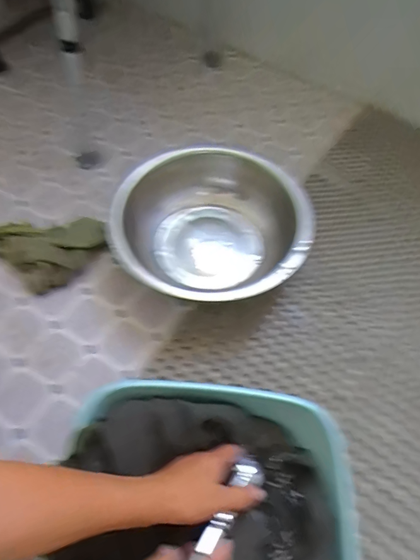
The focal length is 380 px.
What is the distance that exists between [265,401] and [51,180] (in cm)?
61.4

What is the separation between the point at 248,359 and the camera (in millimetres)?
618

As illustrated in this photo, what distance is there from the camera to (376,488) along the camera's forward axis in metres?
0.534

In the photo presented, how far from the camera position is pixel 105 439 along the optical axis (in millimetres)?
426

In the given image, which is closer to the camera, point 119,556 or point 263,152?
point 119,556

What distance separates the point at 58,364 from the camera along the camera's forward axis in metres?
0.600

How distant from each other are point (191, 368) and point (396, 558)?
1.212 feet

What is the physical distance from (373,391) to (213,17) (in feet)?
3.497

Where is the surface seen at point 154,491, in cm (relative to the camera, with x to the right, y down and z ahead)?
(-5.3, 20.5, 37.1)

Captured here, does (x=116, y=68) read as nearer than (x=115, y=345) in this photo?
No

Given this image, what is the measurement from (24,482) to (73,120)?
83.4cm

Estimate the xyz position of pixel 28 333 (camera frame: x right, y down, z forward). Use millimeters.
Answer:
(-297, 87, 626)

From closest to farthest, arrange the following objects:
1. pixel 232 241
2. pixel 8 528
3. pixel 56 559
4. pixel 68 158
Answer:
pixel 8 528 < pixel 56 559 < pixel 232 241 < pixel 68 158

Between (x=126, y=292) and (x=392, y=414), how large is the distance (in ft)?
1.553

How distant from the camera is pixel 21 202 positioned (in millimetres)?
751

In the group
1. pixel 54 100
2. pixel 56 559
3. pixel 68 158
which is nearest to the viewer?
pixel 56 559

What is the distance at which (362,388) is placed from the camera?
1.990 feet

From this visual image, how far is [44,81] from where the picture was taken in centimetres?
97.9

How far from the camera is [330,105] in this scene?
1.017 meters

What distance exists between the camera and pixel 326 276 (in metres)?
0.708

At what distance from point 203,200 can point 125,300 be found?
0.243m

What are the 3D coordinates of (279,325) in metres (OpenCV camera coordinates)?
(0.118, 0.078, 0.653)

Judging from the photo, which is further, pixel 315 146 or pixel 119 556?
pixel 315 146
